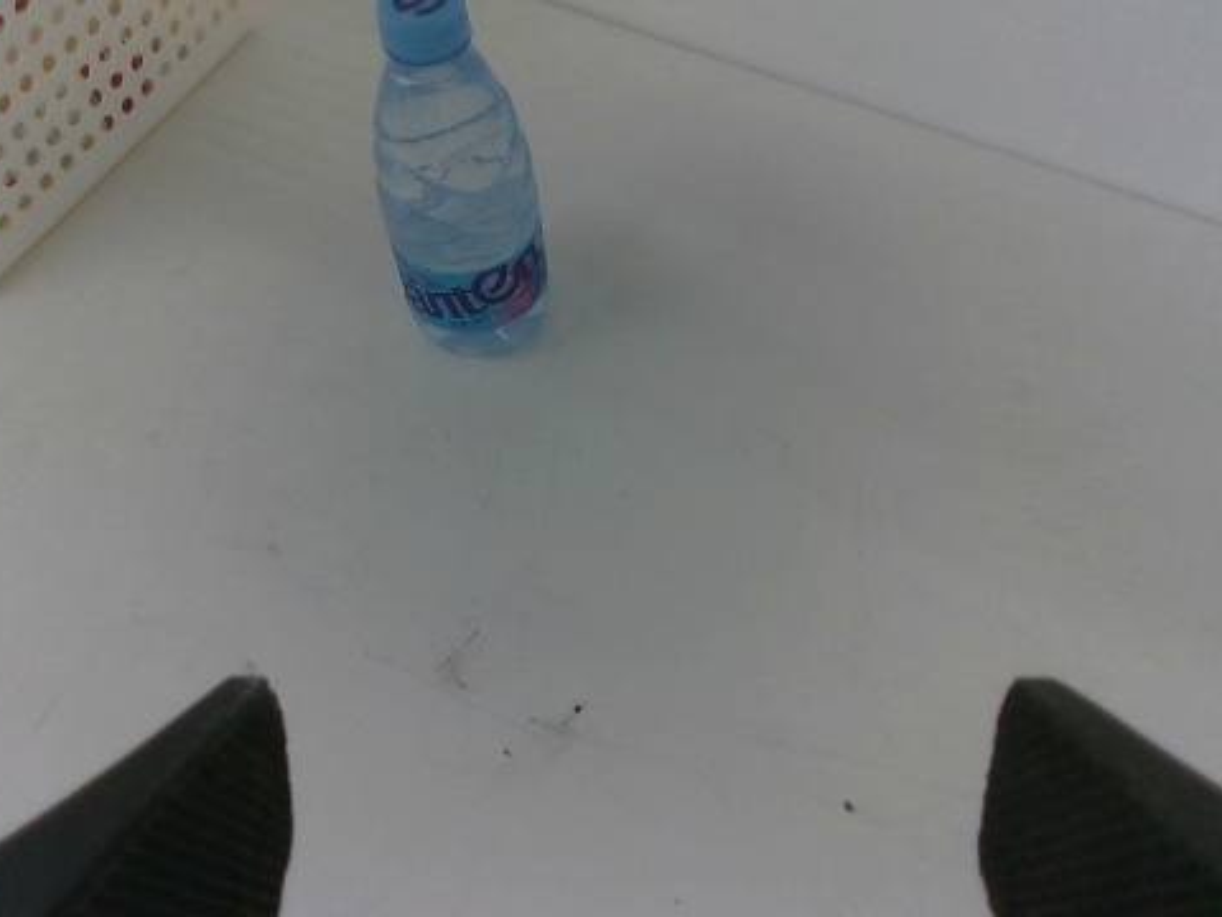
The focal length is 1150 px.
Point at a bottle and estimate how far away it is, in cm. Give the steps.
Pixel: (451, 143)
Edge pixels: (377, 186), (531, 164)
Size in pixels = sqrt((531 - 377)**2 + (186 - 164)**2) = 156 px
Actual size ~ 6.3 cm
Depth = focal length * actual size / size in pixels = 1150 * 6.3 / 156 = 46.4 cm
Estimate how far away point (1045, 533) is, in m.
0.467
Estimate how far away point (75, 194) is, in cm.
58.7
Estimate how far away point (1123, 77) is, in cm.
52.0
